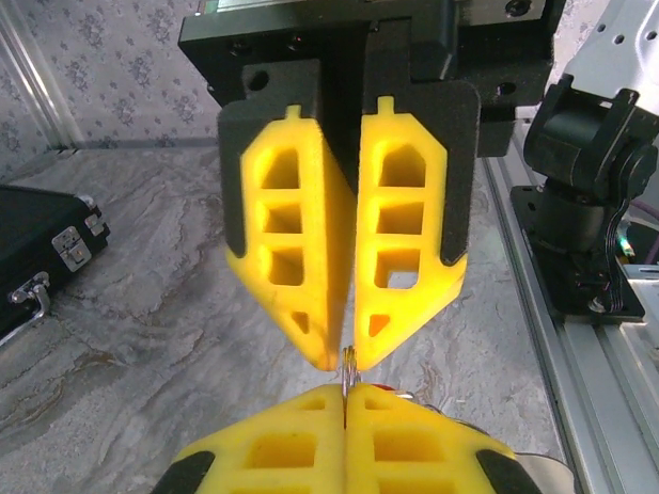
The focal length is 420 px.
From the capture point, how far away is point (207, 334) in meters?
0.360

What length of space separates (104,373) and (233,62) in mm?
313

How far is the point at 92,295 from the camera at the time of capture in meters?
0.413

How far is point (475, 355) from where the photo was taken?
0.318 meters

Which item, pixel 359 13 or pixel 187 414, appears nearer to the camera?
pixel 359 13

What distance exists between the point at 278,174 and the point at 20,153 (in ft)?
2.611

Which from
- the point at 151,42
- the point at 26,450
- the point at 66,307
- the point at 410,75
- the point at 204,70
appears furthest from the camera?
the point at 151,42

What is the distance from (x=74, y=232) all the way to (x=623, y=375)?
0.488 meters

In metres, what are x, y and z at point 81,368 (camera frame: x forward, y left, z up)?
(0.343, 0.204, -0.100)

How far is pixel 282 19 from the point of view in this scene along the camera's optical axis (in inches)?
4.06

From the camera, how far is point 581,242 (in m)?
0.360

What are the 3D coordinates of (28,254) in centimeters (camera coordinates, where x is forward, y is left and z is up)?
(37.5, 26.9, -0.7)

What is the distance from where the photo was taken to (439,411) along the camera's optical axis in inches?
11.39

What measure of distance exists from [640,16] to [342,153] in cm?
27.6

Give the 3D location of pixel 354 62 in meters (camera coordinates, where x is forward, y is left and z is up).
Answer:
(0.108, -0.006, 0.048)

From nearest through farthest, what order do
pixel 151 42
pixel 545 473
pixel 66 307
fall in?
pixel 545 473 → pixel 66 307 → pixel 151 42

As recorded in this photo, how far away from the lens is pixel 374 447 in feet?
0.223

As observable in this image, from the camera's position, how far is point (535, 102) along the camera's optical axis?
12.2cm

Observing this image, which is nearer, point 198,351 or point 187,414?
point 187,414

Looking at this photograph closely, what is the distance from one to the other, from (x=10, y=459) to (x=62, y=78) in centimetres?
65.7

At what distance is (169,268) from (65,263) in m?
0.095

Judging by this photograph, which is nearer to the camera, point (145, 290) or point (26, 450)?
point (26, 450)

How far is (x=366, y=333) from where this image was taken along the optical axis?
0.099 meters
